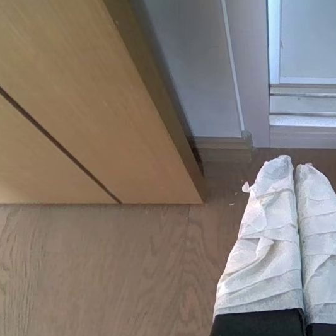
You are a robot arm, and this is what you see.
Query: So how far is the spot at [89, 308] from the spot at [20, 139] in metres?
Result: 0.343 metres
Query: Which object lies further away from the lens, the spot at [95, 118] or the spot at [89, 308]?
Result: the spot at [89, 308]
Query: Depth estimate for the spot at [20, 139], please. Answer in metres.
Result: 0.588 metres
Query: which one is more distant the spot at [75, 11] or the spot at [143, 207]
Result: the spot at [143, 207]
